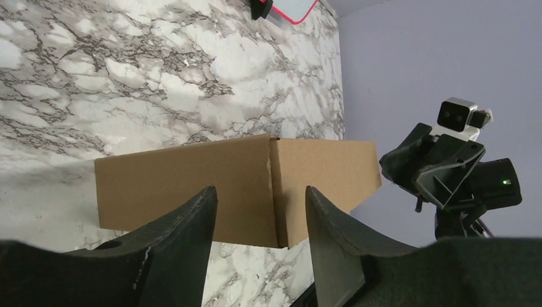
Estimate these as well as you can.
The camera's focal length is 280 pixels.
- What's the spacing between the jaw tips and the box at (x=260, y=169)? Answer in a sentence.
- Right now, the box is 12 millimetres from the gripper tips.
